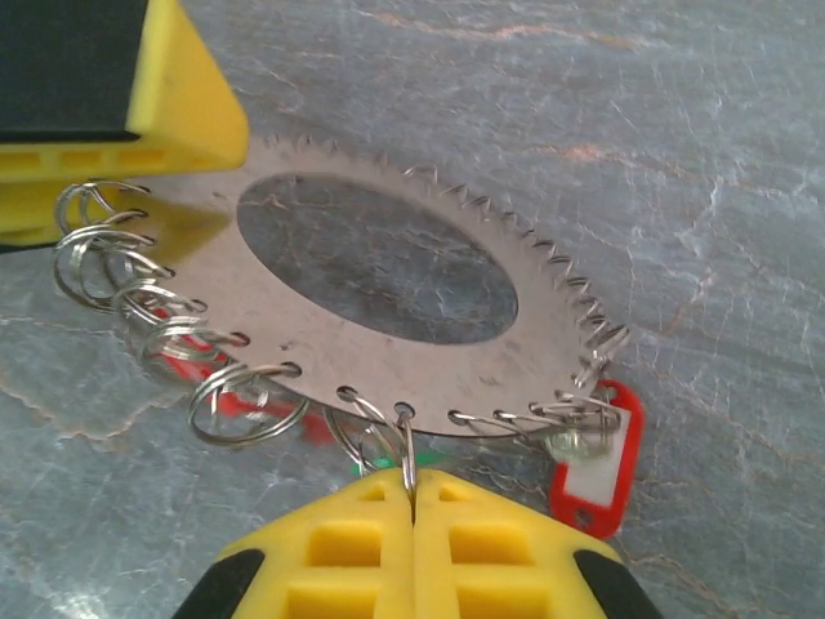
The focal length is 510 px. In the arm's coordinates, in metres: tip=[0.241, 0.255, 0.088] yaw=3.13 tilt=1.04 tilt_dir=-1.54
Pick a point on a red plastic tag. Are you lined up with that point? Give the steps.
Red plastic tag: pixel (588, 490)
Where the gripper would land if lowered straight down: (437, 552)
Gap right in the picture ~ 0.043 m
Gap up in the picture ~ 0.012 m
Picture right, in the arm's axes = (cos(yaw), sin(yaw)) = (cos(3.13), sin(3.13)) = (-1.000, 0.012)
Picture up, in the arm's axes = (-sin(yaw), cos(yaw)) = (-0.012, -1.000)
Move = gap right * picture right + gap up * picture up = 0.043 * (-1.000, 0.012) + 0.012 * (-0.012, -1.000) = (-0.043, -0.011) m
Target = tip + move = (0.241, 0.255) + (-0.043, -0.011) = (0.198, 0.244) m
Distance to move = sqrt((-0.043)**2 + (-0.011)**2) = 0.044 m
Lined up (within 0.02 m)? 0.044 >= 0.02, so no
